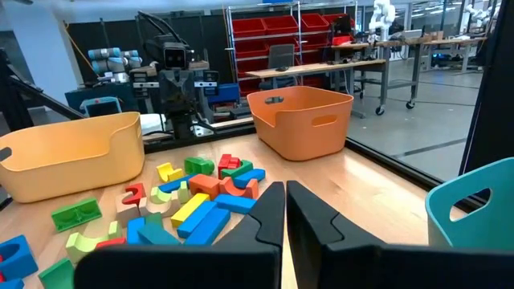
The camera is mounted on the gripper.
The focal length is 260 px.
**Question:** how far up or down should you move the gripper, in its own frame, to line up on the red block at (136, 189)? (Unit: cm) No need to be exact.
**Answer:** 18 centimeters down

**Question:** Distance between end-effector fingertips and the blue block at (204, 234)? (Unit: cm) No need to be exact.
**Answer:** 28 centimeters

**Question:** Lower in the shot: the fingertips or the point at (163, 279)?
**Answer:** The point at (163, 279)

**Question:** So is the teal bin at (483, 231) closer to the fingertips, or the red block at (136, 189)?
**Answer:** The teal bin

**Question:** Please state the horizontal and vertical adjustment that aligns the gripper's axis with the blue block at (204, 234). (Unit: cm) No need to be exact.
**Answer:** 8 centimeters to the left / 18 centimeters down

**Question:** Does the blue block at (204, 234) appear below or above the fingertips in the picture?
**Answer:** Below

